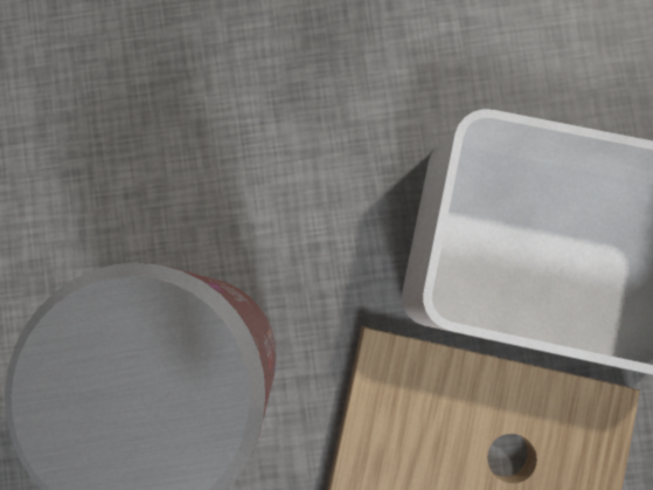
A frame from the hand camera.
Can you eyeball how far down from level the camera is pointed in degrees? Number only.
83
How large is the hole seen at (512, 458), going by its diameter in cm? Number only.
2
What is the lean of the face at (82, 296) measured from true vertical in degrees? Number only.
89
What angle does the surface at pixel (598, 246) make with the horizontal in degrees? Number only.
0
